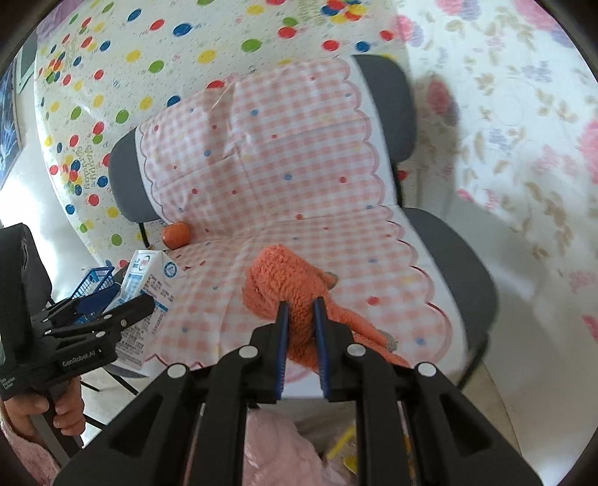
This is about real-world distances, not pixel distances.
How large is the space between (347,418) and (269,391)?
0.630 metres

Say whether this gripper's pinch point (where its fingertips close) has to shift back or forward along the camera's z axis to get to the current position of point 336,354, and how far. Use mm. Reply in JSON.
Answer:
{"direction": "back", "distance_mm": 49}

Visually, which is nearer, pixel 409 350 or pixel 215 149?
pixel 409 350

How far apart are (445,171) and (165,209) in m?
0.801

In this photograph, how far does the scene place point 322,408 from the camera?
555 millimetres

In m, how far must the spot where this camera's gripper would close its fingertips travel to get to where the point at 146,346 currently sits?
0.139

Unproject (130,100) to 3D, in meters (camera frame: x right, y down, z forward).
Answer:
(-0.492, -0.445, 0.427)

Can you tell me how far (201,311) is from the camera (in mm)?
309

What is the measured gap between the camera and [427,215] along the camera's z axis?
1.290 ft

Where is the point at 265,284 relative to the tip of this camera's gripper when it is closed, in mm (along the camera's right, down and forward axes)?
(-21, -17, 8)

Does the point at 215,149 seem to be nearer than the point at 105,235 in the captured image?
Yes

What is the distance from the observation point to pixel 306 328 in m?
0.118

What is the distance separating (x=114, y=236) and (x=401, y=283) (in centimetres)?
93.7

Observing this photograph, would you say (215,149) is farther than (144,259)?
Yes

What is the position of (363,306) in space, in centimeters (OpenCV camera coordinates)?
(8.1, 6.7, 27.3)

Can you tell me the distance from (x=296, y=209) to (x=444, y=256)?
0.328 meters

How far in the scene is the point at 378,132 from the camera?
40.0 cm

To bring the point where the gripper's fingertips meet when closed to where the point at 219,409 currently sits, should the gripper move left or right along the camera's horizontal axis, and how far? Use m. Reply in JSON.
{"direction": "left", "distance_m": 0.024}

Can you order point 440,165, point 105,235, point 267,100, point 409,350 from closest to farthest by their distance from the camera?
point 409,350
point 267,100
point 440,165
point 105,235

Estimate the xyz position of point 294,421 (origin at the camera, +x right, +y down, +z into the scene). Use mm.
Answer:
(-10, 490, 537)

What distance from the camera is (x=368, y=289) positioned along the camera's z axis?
0.293m

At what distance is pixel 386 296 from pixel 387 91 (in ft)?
1.316

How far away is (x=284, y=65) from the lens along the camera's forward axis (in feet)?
1.250

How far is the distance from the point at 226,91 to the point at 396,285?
1.649ft

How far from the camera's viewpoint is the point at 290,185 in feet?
1.586

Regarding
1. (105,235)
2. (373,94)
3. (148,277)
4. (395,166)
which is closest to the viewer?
(148,277)

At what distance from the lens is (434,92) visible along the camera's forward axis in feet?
1.474
